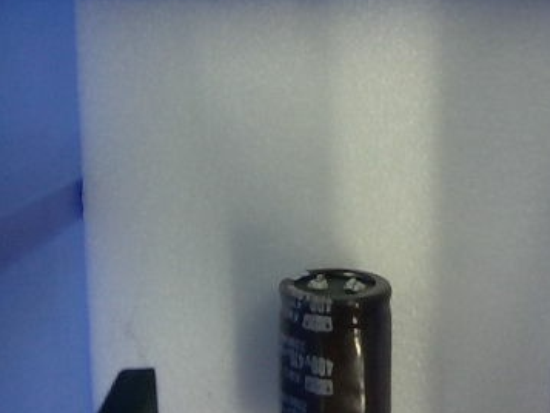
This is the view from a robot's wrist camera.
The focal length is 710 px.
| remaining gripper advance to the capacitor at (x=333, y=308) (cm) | 3.7 |
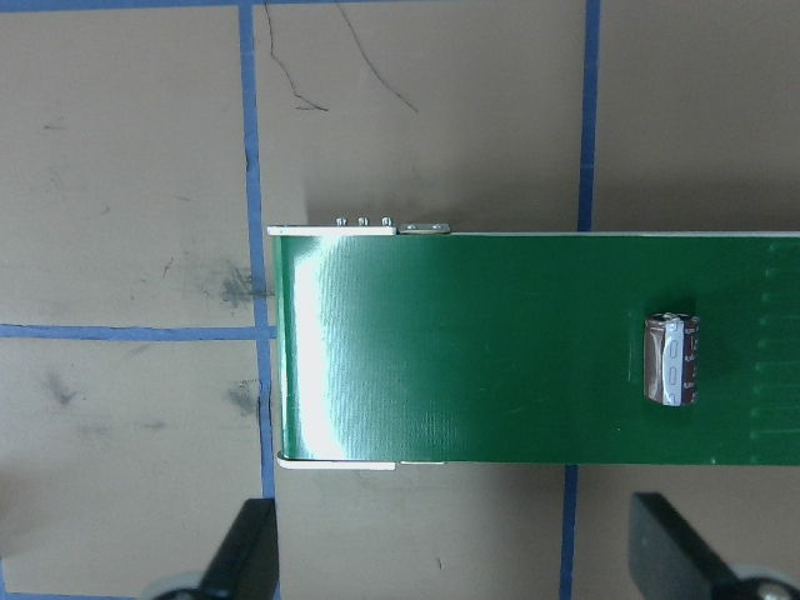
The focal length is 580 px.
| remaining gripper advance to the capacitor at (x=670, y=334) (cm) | 18.7 |
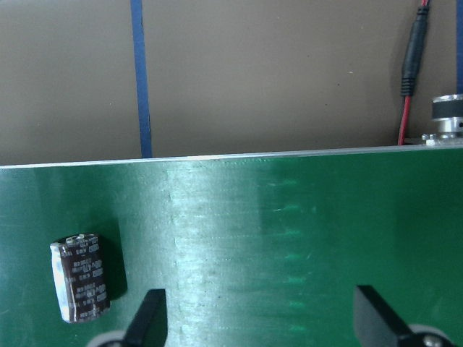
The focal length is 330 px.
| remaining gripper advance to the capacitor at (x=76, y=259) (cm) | 6.1 |
